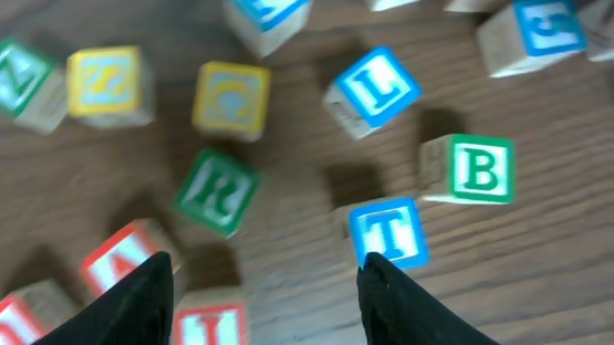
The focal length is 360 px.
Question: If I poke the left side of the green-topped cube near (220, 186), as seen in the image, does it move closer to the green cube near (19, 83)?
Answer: no

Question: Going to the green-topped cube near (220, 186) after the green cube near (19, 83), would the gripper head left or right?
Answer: right

